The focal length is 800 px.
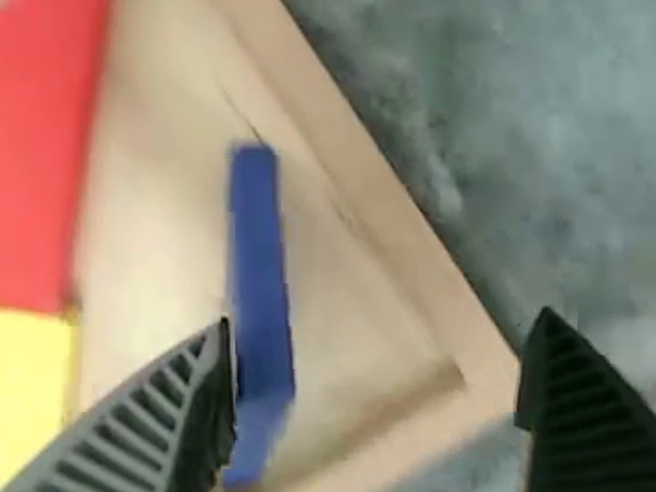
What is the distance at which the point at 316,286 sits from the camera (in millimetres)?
142

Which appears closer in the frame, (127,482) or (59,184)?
(127,482)

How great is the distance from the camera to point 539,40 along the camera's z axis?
131 mm

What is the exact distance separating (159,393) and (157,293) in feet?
0.129

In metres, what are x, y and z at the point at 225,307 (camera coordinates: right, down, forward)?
(-0.018, 0.011, 0.144)

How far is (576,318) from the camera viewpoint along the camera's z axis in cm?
14.4

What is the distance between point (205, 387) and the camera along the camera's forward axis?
10.8 centimetres

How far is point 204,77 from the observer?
0.133 meters

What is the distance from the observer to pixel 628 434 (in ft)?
0.314

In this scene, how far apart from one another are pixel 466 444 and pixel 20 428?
84 millimetres

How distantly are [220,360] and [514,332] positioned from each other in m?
0.059

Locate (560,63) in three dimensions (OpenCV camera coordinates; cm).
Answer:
(3.8, -3.0, 13.2)

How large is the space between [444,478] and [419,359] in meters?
0.026

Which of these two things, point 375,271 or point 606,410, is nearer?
point 606,410

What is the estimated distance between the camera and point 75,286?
14.3cm

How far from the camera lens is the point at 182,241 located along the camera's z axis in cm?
14.1

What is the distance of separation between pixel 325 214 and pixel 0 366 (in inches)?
2.62

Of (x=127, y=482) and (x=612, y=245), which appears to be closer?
(x=127, y=482)

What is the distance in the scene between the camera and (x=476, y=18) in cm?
13.0

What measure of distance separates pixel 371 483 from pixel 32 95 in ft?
0.290

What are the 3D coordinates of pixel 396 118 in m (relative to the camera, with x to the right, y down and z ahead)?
(0.011, -0.021, 0.135)
